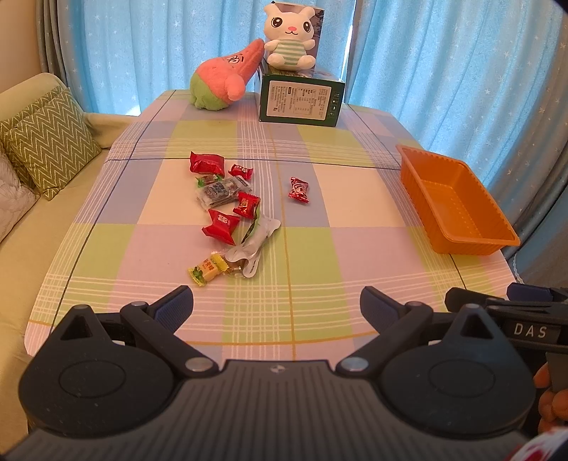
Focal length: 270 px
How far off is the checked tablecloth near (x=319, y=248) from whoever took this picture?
37 centimeters
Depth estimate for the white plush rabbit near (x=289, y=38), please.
52 centimeters
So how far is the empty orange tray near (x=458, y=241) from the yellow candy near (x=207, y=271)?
35 centimeters
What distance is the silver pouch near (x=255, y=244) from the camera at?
34 centimeters
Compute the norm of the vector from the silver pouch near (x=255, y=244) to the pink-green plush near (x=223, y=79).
48 centimeters
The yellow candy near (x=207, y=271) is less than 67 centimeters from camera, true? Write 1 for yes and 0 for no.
1
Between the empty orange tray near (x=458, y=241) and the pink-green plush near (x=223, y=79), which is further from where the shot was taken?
the pink-green plush
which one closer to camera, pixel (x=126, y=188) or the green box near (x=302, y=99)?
pixel (x=126, y=188)
